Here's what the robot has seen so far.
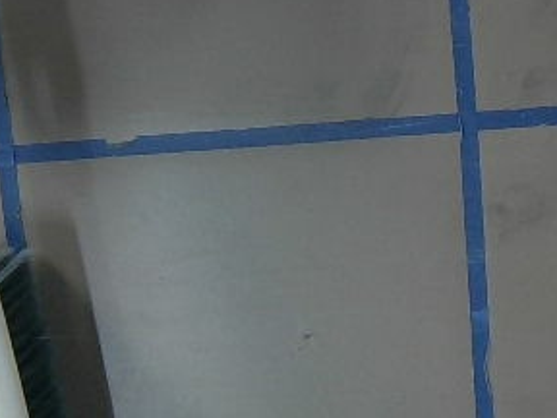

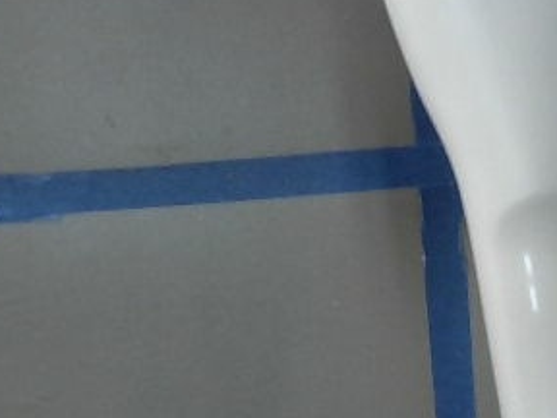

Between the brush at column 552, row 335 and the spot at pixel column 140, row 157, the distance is 10.3 centimetres.
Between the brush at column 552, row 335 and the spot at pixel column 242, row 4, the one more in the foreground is the brush at column 552, row 335.
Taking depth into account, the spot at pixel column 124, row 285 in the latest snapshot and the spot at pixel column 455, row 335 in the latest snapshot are 7.8 centimetres apart.
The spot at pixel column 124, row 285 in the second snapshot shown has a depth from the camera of 21.5 centimetres.
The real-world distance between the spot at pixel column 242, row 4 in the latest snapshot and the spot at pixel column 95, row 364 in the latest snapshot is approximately 9.4 centimetres.
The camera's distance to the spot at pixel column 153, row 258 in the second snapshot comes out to 21.2 centimetres.
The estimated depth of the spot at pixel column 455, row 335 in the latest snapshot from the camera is 20.9 centimetres.
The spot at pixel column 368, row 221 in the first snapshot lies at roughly 47.0 centimetres from the camera.
